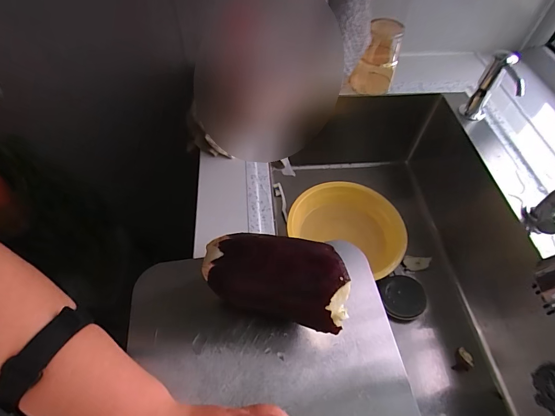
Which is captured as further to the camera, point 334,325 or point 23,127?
point 23,127

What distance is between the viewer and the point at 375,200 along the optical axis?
0.656 meters

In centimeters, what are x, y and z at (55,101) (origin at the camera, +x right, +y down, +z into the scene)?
(-49.3, -23.8, 74.3)

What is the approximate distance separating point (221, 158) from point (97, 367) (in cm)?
34.6

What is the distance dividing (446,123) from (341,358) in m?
0.656

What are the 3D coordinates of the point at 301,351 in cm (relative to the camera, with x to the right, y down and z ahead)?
(2.6, 16.0, 37.2)

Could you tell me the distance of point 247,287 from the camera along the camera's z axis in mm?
352

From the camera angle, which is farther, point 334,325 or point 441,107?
point 441,107

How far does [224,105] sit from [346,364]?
22.28 inches

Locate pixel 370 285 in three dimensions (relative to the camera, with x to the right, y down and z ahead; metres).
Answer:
(0.115, 0.096, 0.414)

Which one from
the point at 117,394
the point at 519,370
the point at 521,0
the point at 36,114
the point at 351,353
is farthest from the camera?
the point at 36,114

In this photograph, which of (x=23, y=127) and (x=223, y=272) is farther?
(x=23, y=127)

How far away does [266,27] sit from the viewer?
53.9 cm

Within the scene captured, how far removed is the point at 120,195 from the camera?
97.0 centimetres

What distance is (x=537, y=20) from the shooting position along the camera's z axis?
2.241 ft

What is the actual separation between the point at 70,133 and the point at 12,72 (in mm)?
174

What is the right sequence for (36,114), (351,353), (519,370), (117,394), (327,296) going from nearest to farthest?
1. (117,394)
2. (327,296)
3. (351,353)
4. (519,370)
5. (36,114)

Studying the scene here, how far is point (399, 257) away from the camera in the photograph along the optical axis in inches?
23.11

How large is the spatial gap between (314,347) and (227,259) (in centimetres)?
14.0

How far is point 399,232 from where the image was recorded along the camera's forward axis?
0.602m

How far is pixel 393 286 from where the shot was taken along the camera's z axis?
1.957 feet

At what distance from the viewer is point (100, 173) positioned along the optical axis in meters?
0.911

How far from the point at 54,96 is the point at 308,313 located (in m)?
0.740
